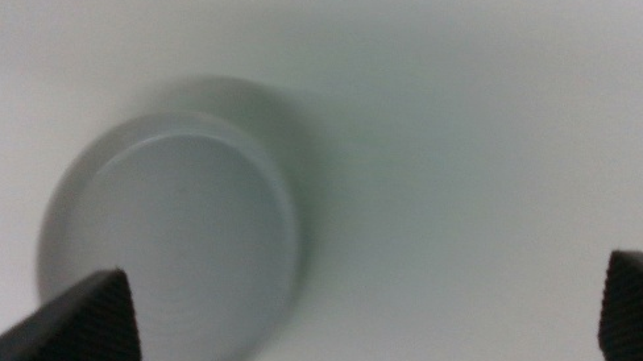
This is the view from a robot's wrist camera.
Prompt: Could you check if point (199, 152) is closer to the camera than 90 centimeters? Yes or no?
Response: yes

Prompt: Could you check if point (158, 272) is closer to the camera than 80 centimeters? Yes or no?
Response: yes

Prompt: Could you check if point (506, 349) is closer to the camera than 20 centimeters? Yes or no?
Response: no

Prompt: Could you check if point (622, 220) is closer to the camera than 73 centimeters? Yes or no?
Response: yes

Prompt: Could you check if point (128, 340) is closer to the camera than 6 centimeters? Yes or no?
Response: no

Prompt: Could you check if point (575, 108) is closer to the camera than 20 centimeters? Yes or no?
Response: no

